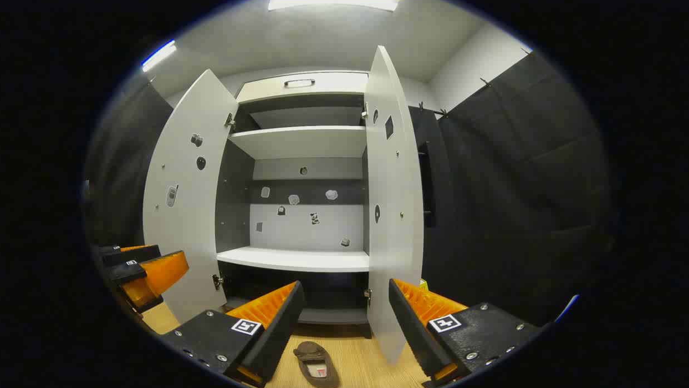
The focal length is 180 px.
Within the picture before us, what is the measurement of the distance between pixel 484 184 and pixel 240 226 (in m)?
1.165

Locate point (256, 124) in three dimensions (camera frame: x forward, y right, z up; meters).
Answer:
(0.678, -0.400, 0.361)

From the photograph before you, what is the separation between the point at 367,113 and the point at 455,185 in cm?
74.2

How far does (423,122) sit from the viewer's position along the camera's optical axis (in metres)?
0.966

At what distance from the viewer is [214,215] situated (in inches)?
17.02

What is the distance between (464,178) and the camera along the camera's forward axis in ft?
2.711

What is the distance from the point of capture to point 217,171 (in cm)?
43.7

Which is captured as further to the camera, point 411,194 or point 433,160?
point 433,160

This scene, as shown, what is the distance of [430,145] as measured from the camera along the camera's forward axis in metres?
0.925

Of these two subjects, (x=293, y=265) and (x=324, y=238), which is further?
(x=324, y=238)

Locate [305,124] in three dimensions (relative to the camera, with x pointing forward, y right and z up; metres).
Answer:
(0.725, -0.173, 0.353)

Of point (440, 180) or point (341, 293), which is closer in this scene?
point (341, 293)

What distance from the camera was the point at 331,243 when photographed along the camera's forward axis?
753 mm

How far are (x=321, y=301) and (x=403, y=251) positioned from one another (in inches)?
21.88

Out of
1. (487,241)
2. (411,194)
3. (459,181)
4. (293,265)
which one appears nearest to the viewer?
(411,194)

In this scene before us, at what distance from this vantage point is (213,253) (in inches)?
16.00

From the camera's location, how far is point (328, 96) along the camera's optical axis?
1.706 ft

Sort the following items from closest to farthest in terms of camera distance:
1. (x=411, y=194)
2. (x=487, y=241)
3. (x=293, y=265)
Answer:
(x=411, y=194), (x=293, y=265), (x=487, y=241)

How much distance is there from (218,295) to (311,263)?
36.3 cm

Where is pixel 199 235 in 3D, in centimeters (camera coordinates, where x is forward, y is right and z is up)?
(34.8, -39.6, -12.5)

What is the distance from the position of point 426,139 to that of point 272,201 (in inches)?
36.94

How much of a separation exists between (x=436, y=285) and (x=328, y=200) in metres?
0.790

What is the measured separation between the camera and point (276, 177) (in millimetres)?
789
